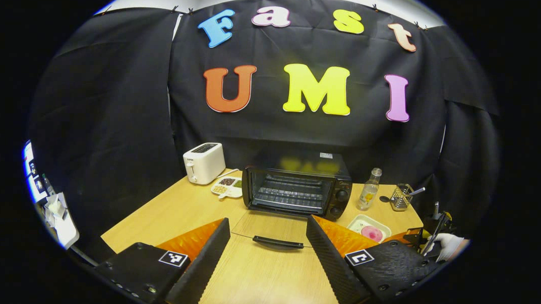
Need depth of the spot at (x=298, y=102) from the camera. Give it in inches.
29.9
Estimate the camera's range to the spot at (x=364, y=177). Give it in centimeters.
78.2
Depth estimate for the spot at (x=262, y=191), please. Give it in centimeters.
59.4
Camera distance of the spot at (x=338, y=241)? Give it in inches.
3.7
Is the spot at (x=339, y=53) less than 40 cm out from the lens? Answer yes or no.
No.
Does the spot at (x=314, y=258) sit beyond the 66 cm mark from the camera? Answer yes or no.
No.
